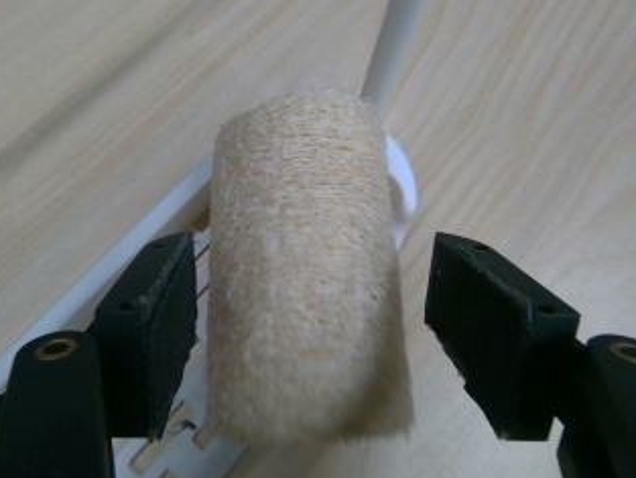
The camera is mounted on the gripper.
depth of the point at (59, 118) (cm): 15.2
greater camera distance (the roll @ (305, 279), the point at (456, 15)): point at (456, 15)
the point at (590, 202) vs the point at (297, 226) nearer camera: point at (297, 226)
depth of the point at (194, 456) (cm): 11.9
